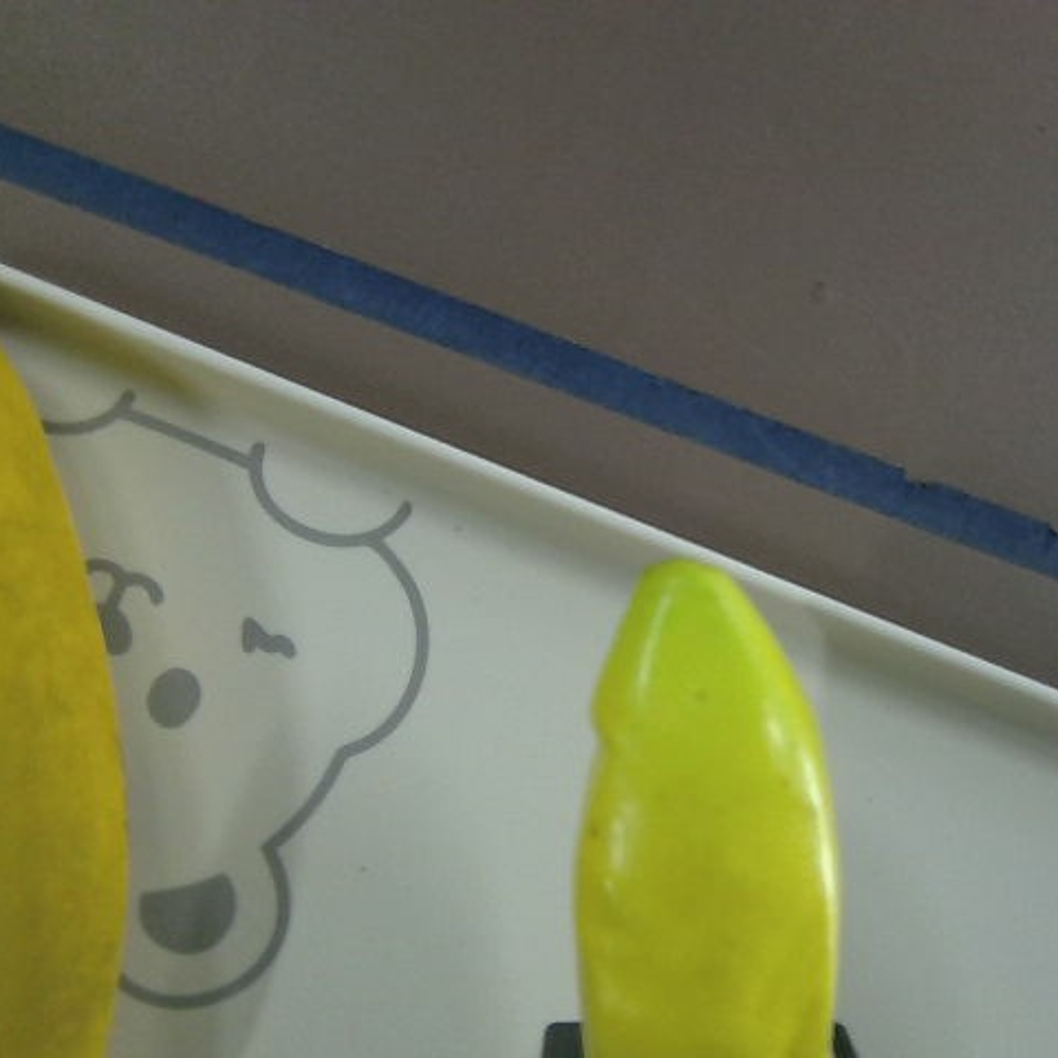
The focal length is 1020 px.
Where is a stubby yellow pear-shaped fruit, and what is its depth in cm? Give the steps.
Pixel: (706, 860)
Endpoints: (587, 808), (832, 808)
Size in pixels = 832 - 587 = 245 px
Actual size ≈ 3.2 cm
Depth = focal length · actual size / size in pixels = 1020 · 3.2 / 245 = 13.3 cm
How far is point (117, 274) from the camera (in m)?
0.19
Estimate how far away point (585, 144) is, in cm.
20.3
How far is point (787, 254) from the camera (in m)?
0.20
